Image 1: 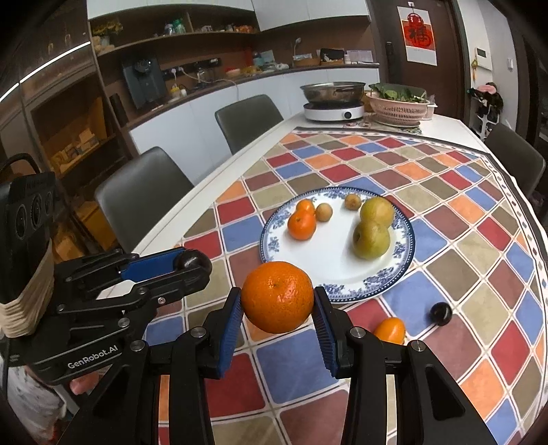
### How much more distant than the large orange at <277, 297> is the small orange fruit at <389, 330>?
about 5.8cm

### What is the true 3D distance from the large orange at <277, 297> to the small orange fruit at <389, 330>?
about 13.1cm

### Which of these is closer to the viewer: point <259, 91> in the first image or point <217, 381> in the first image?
point <217, 381> in the first image

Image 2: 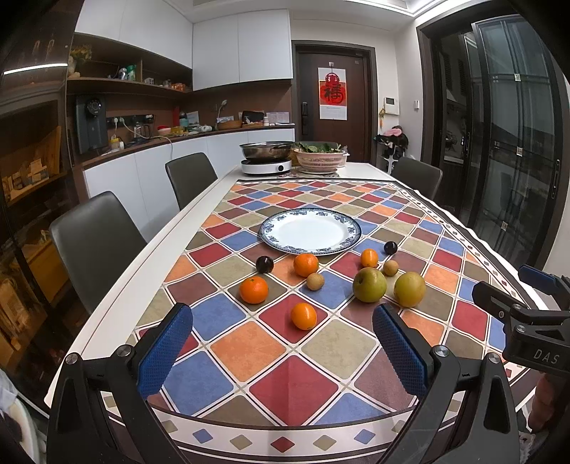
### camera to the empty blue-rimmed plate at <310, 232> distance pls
about 47.1cm

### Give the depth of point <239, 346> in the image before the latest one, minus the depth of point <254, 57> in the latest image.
-132.5cm

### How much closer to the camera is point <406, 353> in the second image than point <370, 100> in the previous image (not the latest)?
50.7cm

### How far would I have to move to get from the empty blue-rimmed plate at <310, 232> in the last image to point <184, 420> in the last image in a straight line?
about 41.1cm

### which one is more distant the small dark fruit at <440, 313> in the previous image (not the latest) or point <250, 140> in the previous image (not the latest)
point <250, 140> in the previous image (not the latest)

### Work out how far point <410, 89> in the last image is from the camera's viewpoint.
about 159.1cm

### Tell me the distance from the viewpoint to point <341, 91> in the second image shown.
about 206.0cm

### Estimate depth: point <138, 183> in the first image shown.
about 68.1cm

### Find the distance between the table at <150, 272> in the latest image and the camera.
about 36.8cm

